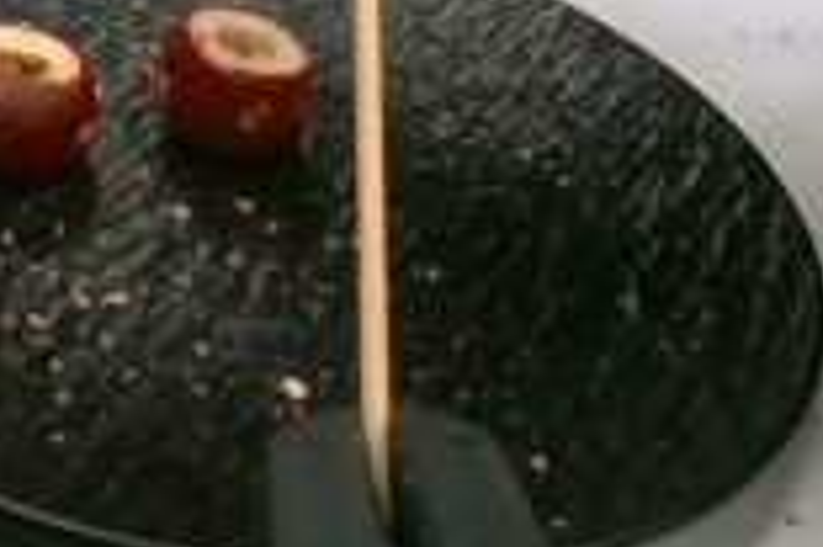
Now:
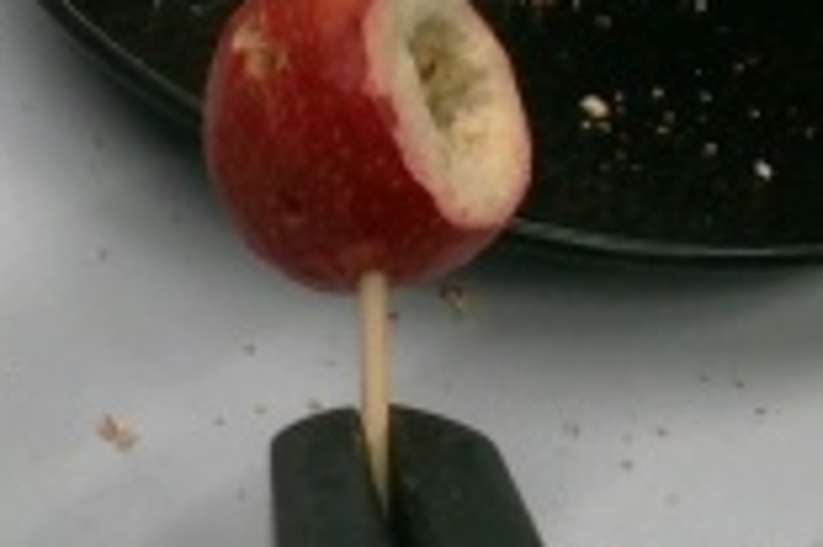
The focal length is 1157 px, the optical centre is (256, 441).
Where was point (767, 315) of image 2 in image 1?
out of view
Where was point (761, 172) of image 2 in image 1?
hidden
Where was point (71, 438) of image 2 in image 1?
out of view
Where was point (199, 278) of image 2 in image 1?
out of view
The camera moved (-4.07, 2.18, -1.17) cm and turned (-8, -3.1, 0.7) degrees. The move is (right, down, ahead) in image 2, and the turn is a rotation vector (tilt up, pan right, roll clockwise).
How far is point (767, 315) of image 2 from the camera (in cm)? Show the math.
Match in image 1: out of view, so can't triangulate
Depth: about 18.3 cm
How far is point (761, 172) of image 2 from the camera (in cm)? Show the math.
Match in image 1: hidden, so can't triangulate
Depth: about 17.8 cm
